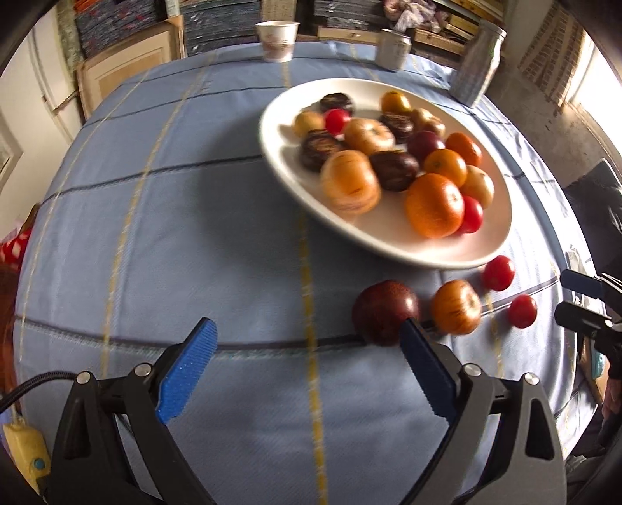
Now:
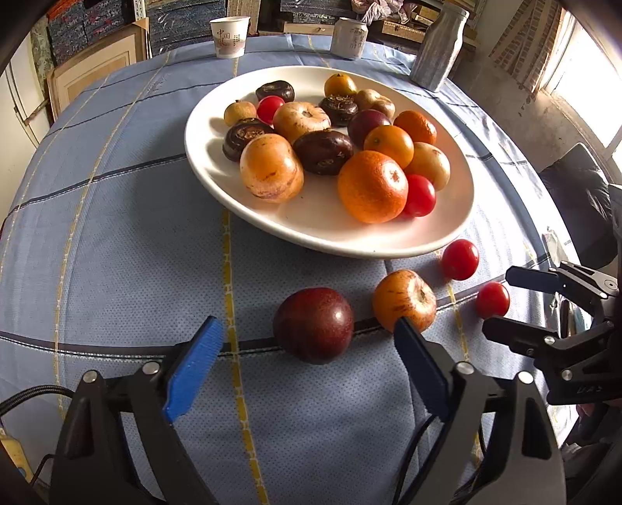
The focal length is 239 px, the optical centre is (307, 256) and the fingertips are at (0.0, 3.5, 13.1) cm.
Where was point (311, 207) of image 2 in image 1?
[380, 219]
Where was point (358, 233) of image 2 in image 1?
[420, 245]
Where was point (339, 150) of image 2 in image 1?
[407, 171]
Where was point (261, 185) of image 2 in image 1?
[346, 198]
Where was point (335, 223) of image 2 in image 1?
[401, 235]
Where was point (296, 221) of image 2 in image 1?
[369, 231]
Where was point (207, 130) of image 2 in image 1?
[277, 136]
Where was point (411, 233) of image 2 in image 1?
[462, 248]
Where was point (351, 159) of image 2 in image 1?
[418, 180]
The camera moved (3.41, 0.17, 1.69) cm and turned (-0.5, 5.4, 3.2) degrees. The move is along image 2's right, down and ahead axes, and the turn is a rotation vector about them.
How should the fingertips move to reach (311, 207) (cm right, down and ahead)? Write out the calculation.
Same point in image 1: (380, 219)
Lens distortion: too large to triangulate
Depth ≈ 16.1 cm
Right of the camera = (x − centre x) × depth ÷ focal length = (311 − 307) × 16.1 ÷ 239 = 0.3 cm
Down from the camera = (y − centre y) × depth ÷ focal length = (207 − 256) × 16.1 ÷ 239 = -3.3 cm
Offset = (right, down, depth) − fingertips = (0.3, -3.3, 16.1) − (0.0, 3.5, 13.1) = (0.3, -6.8, 3.0) cm
Between the fingers? no
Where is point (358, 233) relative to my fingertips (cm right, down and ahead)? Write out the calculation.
Same point in image 1: (420, 245)
Lens distortion: too large to triangulate
Depth ≈ 15.4 cm
Right of the camera = (x − centre x) × depth ÷ focal length = (358 − 307) × 15.4 ÷ 239 = 3.3 cm
Down from the camera = (y − centre y) × depth ÷ focal length = (233 − 256) × 15.4 ÷ 239 = -1.5 cm
Offset = (right, down, depth) − fingertips = (3.3, -1.5, 15.4) − (0.0, 3.5, 13.1) = (3.3, -5.0, 2.3) cm
Between the fingers? no
